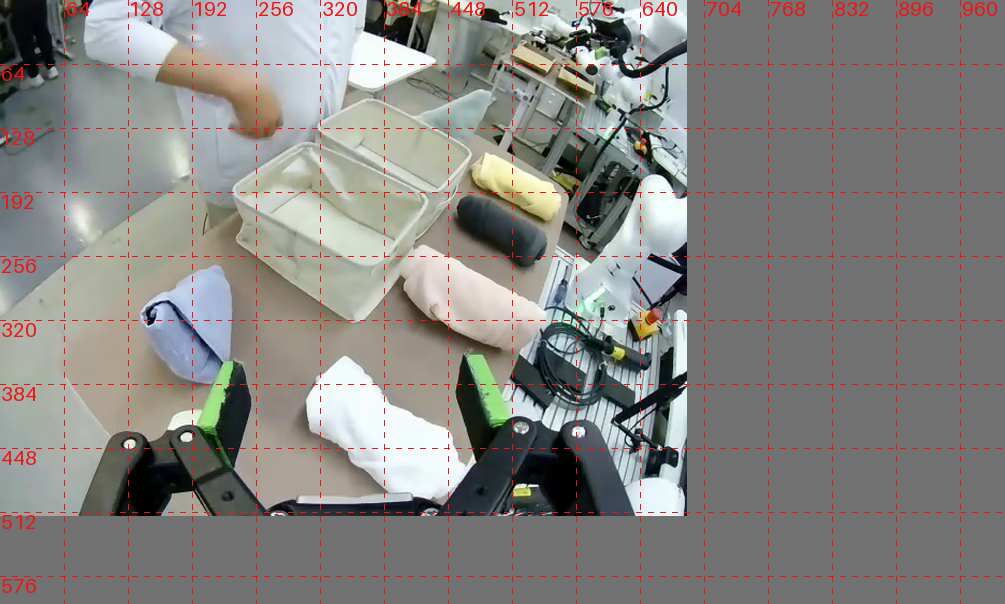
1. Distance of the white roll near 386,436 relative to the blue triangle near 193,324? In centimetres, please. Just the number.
27.7
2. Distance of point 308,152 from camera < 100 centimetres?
Yes.
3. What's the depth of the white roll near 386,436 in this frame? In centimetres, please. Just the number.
45.7
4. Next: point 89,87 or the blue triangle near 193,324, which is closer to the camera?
blue triangle near 193,324
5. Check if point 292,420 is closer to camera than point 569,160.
Yes.
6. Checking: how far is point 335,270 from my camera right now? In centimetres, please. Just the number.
57.3
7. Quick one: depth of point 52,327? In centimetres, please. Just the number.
134.9
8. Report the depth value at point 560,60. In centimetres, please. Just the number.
224.1
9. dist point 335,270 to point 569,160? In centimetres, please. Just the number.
301.5
